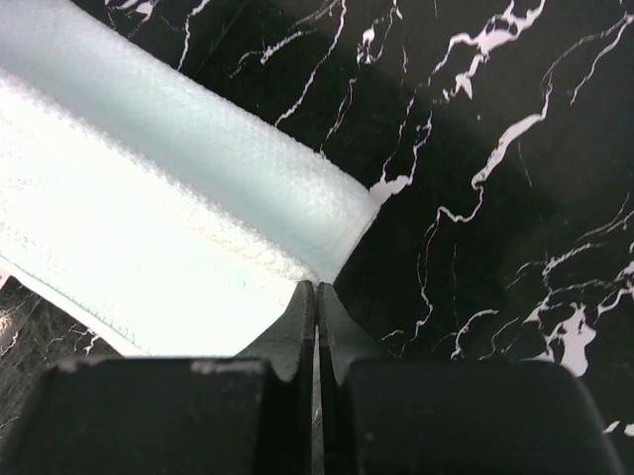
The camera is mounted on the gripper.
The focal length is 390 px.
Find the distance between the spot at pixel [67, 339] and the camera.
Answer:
The spot at pixel [67, 339] has a depth from the camera of 23.6 centimeters.
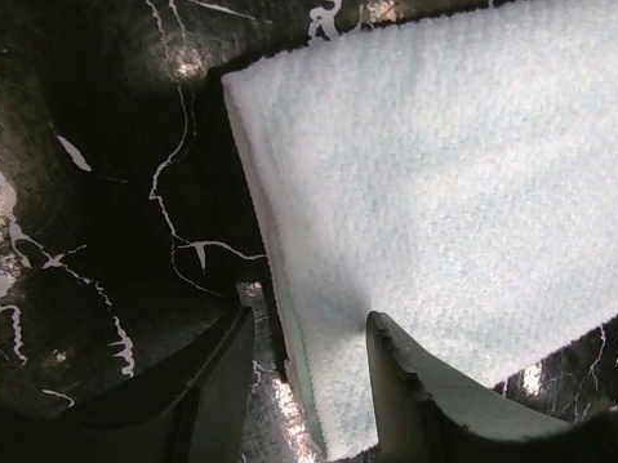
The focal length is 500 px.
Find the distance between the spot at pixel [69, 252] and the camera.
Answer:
The spot at pixel [69, 252] has a depth from the camera of 13.0 centimeters.
